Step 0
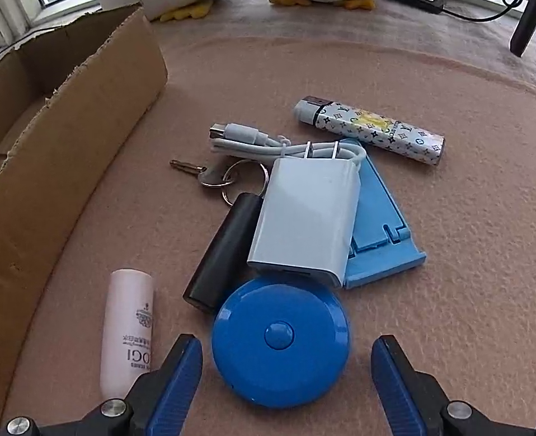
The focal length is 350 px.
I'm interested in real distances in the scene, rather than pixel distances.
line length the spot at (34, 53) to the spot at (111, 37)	15.1 cm
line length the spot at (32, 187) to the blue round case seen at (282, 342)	12.8 cm
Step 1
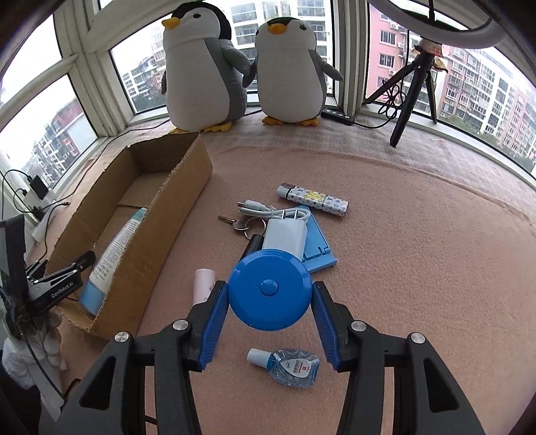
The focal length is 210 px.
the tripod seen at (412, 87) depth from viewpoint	21.3 cm
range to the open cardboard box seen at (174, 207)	20.4 cm
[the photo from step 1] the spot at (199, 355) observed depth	6.3 cm
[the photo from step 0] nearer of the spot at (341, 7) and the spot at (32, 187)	the spot at (32, 187)
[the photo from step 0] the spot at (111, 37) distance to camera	15.8 cm
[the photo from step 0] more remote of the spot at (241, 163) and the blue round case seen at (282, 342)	the spot at (241, 163)
